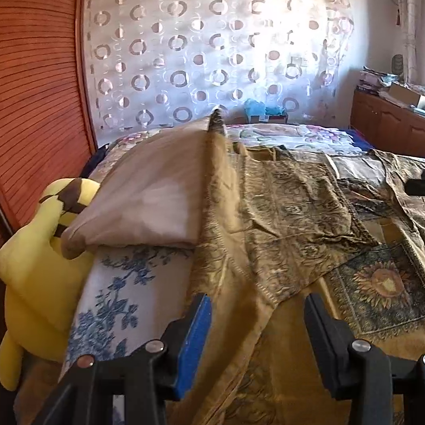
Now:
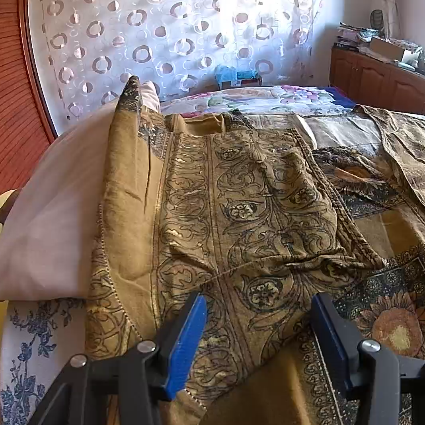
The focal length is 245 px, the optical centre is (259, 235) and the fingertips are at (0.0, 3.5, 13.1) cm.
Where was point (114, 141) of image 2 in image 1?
[214, 151]
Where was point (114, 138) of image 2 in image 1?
[213, 149]
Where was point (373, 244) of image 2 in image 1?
[372, 234]
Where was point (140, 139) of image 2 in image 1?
[226, 154]
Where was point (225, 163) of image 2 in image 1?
[279, 181]
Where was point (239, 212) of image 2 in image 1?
[291, 209]
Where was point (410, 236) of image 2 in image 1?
[397, 232]
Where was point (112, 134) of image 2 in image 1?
[211, 147]
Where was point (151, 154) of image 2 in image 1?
[230, 166]
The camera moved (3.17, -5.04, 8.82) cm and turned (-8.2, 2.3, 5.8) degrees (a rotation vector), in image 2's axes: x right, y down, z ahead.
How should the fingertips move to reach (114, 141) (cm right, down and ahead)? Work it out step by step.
Match in image 1: (214, 151)
Lens distortion: too large to triangulate
Estimated depth ≈ 13.6 cm
Right of the camera ≈ -9.8 cm
Down from the camera ≈ -6.3 cm
From the fingertips = (right, down, depth) - fingertips = (-9.8, -6.3, 13.6) - (0.0, 3.5, 13.1) = (-9.8, -9.8, 0.5) cm
Between the fingers? no
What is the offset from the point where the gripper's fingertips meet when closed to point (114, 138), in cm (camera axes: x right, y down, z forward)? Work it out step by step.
Match in image 1: (213, 149)
Lens distortion: too large to triangulate
Estimated depth ≈ 13.7 cm
Right of the camera ≈ -9.9 cm
Down from the camera ≈ -6.6 cm
From the fingertips = (right, down, depth) - fingertips = (-9.9, -6.6, 13.7) - (0.0, 3.5, 13.1) = (-9.9, -10.1, 0.6) cm
Between the fingers? no
